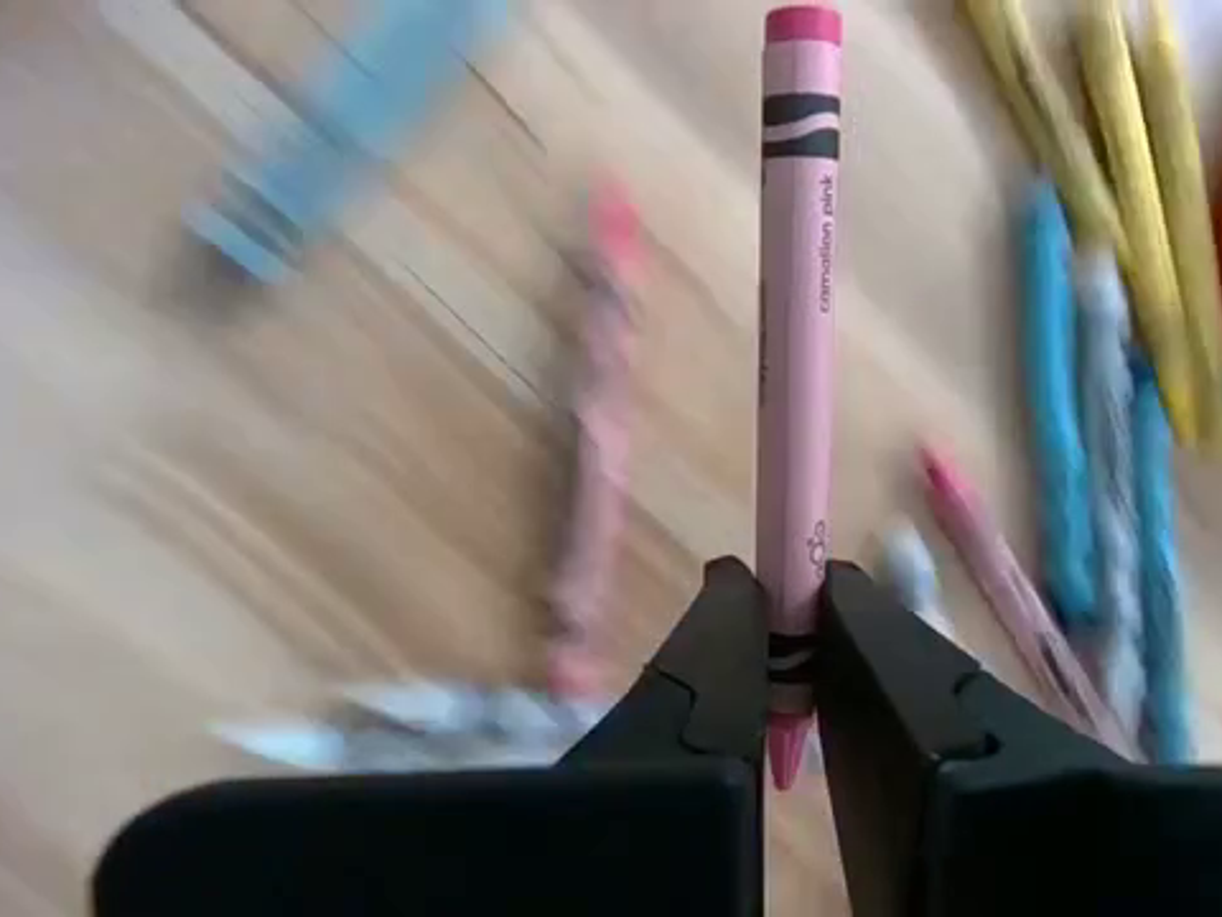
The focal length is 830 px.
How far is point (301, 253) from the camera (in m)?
0.144
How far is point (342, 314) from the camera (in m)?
0.146
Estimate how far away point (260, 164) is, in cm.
14.2
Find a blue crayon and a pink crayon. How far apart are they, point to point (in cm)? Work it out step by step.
Blue crayon: at (367, 98), depth ~ 14.2 cm
Pink crayon: at (798, 559), depth ~ 9.5 cm
Difference across the image ~ 10.2 cm
Depth difference = 14.2 - 9.5 = 4.7 cm
Straight-line distance = sqrt(difference across the image**2 + depth difference**2) = sqrt(10.2**2 + 4.7**2) = 11.2 cm
